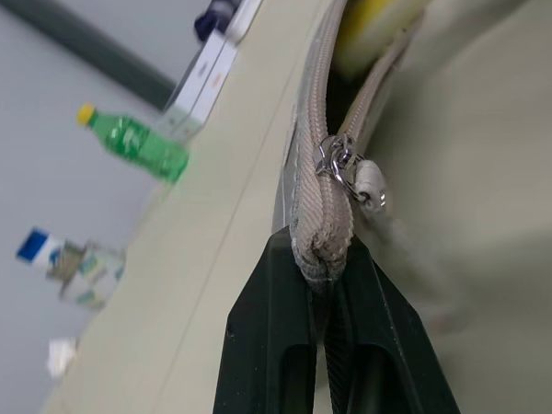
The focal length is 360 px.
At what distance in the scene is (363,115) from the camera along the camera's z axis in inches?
4.02

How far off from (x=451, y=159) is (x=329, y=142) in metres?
0.083

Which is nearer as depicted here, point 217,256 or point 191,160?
point 217,256

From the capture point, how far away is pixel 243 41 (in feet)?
2.027

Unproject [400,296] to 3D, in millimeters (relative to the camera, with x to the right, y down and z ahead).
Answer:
(23, 16, 66)

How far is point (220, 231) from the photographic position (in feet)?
1.016

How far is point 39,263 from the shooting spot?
47.9 centimetres

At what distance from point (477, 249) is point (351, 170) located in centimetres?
6.5

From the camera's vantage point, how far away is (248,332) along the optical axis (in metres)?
0.062

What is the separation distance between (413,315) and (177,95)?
55.2 cm

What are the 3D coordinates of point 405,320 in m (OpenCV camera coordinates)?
(0.022, 0.020, 0.063)

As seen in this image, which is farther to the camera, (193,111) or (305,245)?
(193,111)

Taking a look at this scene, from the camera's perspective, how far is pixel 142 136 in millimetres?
484

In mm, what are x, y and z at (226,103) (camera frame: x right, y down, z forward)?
(-68, -144, 503)

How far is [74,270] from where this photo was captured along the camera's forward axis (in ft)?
1.607

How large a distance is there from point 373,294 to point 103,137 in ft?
1.588

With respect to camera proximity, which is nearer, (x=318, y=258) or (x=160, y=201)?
(x=318, y=258)

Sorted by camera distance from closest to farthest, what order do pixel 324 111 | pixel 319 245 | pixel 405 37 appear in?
pixel 319 245
pixel 324 111
pixel 405 37

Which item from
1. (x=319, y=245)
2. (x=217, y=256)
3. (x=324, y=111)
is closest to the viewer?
(x=319, y=245)

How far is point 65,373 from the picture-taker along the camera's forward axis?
1.649ft

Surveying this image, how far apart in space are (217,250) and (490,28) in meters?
0.228

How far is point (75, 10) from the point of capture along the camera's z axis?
2.717 feet
